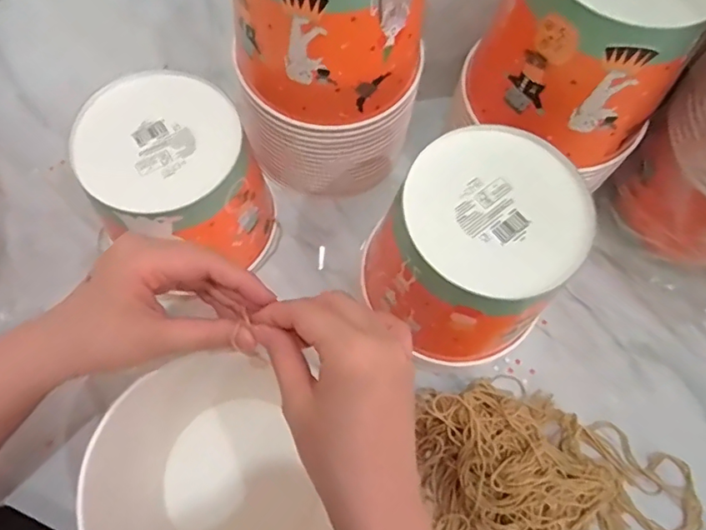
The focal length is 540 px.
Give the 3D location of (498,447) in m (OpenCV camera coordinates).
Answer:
(0.115, 0.145, 0.426)

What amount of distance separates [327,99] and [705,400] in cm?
44.0

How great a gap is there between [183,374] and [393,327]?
15.4 centimetres

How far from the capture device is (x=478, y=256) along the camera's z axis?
0.357 metres

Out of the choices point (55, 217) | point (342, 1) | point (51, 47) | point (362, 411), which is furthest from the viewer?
point (51, 47)

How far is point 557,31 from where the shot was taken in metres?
0.357

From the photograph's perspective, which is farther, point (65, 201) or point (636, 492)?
point (65, 201)

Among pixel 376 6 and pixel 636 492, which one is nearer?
pixel 376 6

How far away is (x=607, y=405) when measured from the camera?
1.624ft

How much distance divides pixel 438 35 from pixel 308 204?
0.205 metres

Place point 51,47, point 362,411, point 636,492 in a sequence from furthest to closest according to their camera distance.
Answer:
1. point 51,47
2. point 636,492
3. point 362,411

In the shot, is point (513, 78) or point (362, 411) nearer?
point (362, 411)

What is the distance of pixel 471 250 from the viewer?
0.358 m

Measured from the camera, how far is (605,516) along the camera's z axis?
1.486 feet

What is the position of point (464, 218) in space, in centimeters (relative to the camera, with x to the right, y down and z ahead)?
(7.6, -3.2, 36.9)

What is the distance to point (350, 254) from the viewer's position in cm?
52.0

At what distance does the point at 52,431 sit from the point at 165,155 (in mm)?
250

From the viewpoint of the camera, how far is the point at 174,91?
43.6 centimetres

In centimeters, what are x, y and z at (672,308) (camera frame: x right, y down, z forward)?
(30.3, 4.2, 51.3)

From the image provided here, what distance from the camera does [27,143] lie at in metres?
0.564

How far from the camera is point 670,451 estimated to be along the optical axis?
483 millimetres

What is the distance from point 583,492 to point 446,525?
113 mm

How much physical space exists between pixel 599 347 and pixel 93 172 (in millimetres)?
471
